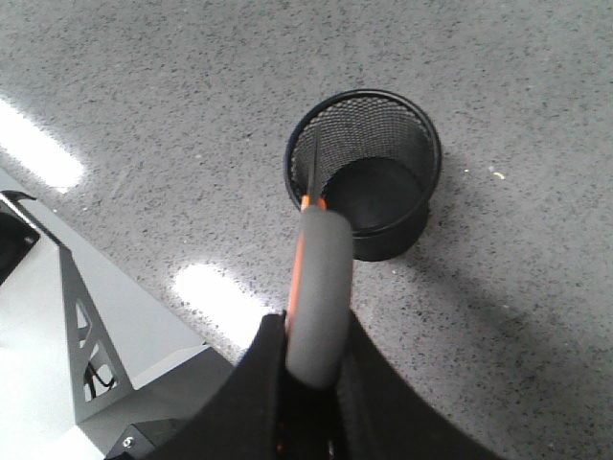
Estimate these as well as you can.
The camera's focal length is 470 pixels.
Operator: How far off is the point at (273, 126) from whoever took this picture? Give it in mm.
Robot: 394 mm
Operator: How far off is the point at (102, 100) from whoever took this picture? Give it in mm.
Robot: 436 mm
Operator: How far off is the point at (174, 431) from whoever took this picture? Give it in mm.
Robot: 520 mm
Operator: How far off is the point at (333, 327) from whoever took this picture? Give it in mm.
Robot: 85 mm
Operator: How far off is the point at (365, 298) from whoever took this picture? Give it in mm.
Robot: 342 mm
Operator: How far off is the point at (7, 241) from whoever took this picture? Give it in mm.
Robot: 492 mm
